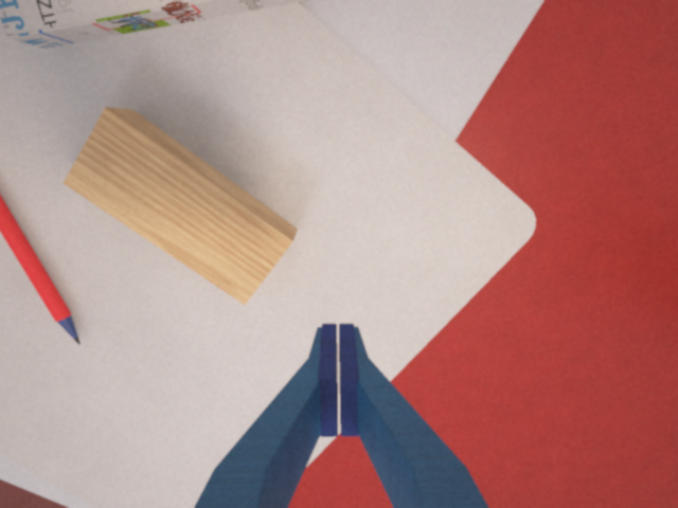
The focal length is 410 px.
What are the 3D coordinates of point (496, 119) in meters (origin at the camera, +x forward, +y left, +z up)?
(1.146, -0.434, 0.373)

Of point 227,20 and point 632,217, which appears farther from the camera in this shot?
point 632,217

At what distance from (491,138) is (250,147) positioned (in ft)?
3.481

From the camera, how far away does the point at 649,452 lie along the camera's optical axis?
147.6cm

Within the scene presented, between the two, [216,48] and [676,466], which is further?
[676,466]

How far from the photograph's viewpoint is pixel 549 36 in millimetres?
1088

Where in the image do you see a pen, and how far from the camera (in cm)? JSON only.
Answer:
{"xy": [18, 243], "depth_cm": 25.8}

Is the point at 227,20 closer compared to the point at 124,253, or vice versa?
the point at 227,20

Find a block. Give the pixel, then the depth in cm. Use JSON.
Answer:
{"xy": [179, 202], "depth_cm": 22.9}

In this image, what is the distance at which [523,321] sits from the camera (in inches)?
52.18

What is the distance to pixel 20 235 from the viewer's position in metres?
0.259

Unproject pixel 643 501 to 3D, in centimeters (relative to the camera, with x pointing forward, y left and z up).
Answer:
(154.0, -112.2, -91.2)

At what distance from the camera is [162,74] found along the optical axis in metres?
0.238

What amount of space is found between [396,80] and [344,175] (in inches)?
2.44

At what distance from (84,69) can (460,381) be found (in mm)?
1386

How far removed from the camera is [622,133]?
116.0 centimetres

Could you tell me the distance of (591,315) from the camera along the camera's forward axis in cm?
132.1

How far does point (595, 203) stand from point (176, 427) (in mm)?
1289

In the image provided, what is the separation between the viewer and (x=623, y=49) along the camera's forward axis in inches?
43.22
